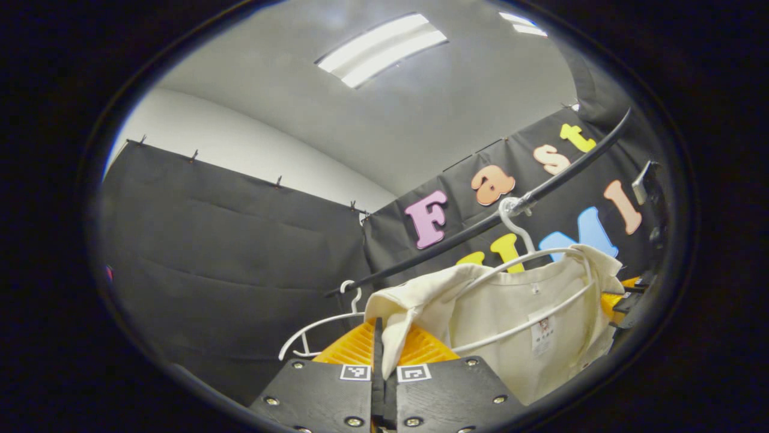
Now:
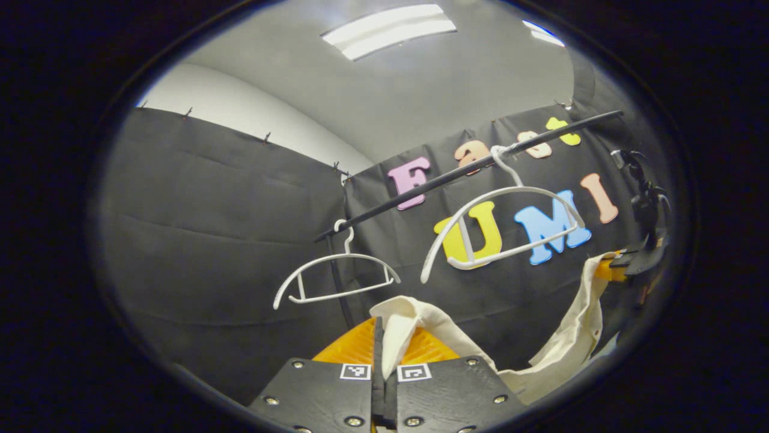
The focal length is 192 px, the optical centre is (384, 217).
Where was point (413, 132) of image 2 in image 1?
[429, 159]
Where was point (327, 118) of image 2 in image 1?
[341, 154]
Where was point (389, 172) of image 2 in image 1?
[406, 209]
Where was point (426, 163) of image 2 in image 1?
[443, 197]
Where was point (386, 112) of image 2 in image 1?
[398, 142]
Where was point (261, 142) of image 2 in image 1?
[273, 187]
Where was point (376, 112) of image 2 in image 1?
[389, 143]
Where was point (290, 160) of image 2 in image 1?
[305, 203]
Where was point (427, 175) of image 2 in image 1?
[445, 210]
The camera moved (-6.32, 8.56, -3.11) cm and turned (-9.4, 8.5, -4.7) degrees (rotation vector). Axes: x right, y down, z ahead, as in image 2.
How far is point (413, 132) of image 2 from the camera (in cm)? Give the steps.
Match in image 1: (429, 159)
Lens distortion: too large to triangulate
Depth: about 247.3 cm
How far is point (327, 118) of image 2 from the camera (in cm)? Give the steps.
Match in image 1: (341, 154)
Lens distortion: too large to triangulate
Depth: about 217.6 cm
